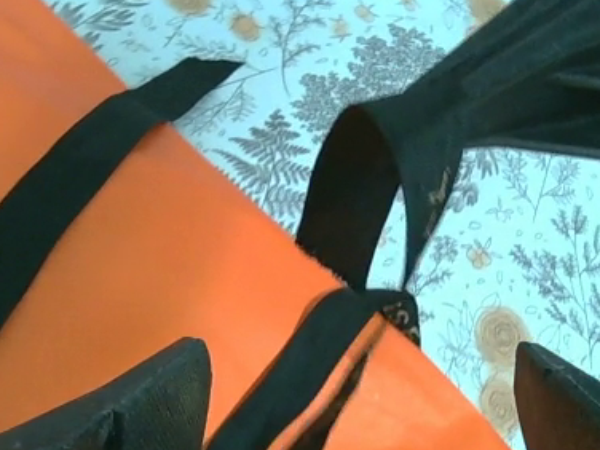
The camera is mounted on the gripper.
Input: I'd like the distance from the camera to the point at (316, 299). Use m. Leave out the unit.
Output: 0.289
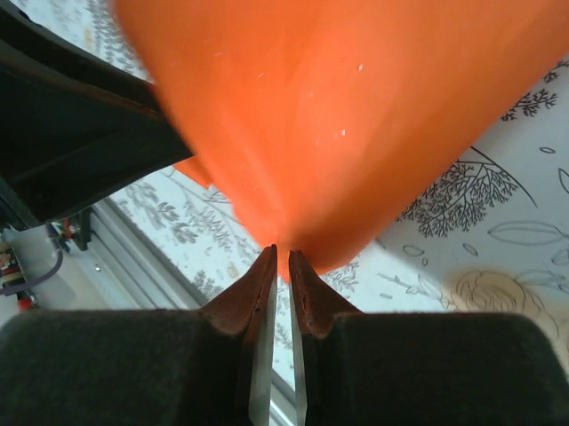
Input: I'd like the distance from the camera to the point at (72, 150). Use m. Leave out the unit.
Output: 0.142
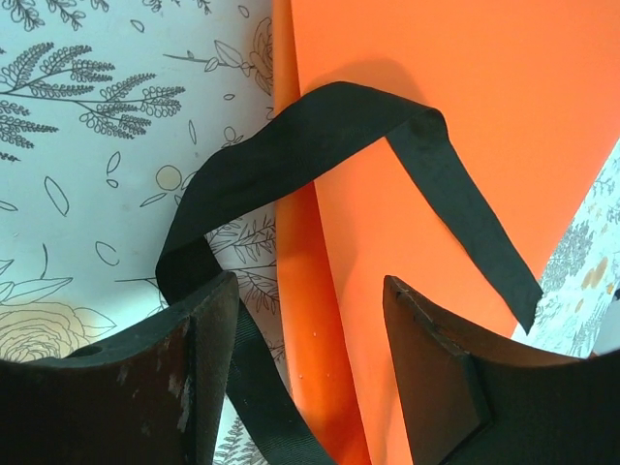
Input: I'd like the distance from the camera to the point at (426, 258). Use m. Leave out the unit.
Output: 0.230
